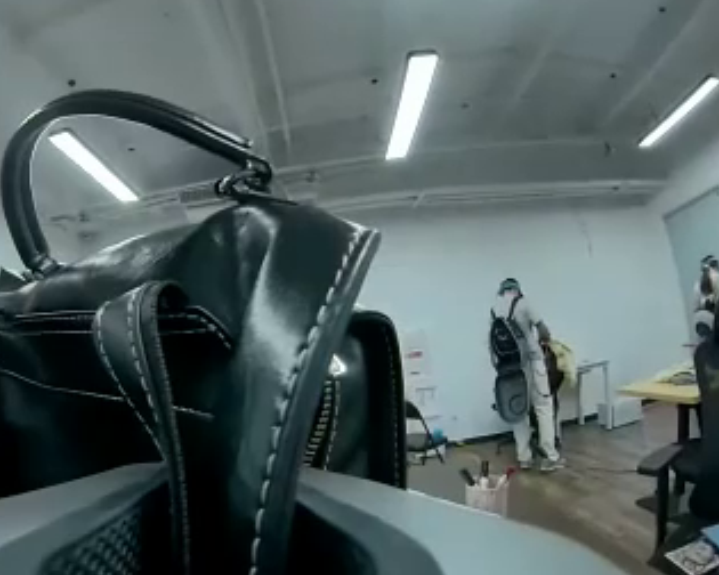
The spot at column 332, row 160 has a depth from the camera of 11.2 feet.
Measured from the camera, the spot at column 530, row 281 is 14.5 feet away.
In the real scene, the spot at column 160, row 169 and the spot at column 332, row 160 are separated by 6.6 feet, point to point.
